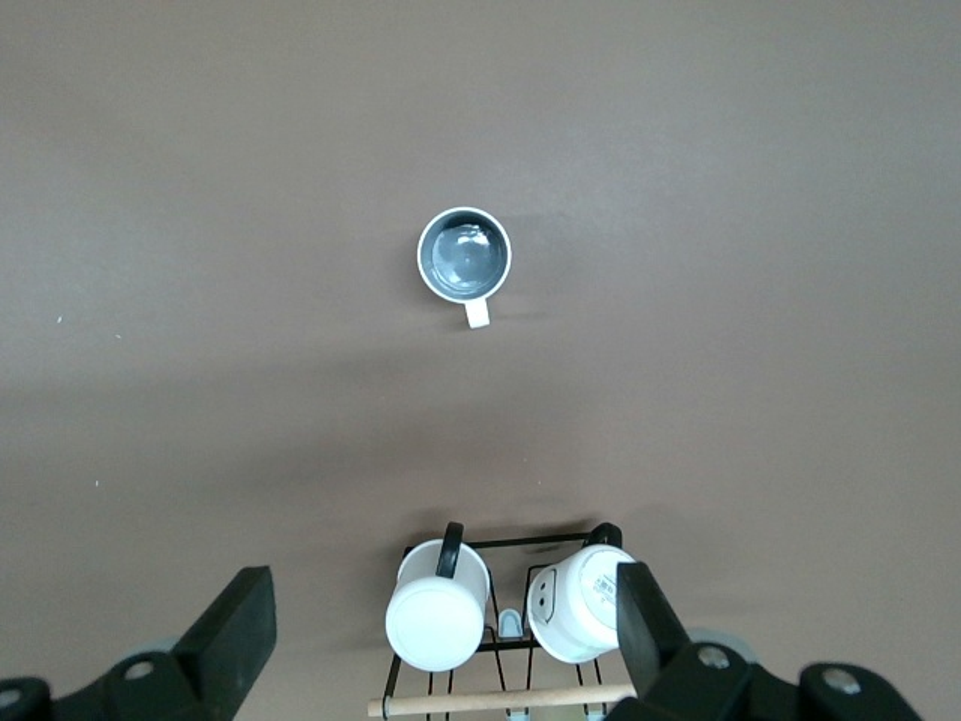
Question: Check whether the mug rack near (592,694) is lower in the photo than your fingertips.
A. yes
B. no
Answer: A

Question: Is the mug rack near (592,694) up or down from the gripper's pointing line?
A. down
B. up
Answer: A

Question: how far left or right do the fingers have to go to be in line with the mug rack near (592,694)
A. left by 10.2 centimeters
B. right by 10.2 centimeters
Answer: B

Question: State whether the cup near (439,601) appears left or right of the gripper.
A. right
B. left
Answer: B

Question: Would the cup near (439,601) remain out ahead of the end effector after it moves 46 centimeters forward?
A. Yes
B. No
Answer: B

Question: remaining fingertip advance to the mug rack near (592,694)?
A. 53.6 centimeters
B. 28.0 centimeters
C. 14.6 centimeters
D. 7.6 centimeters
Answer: B

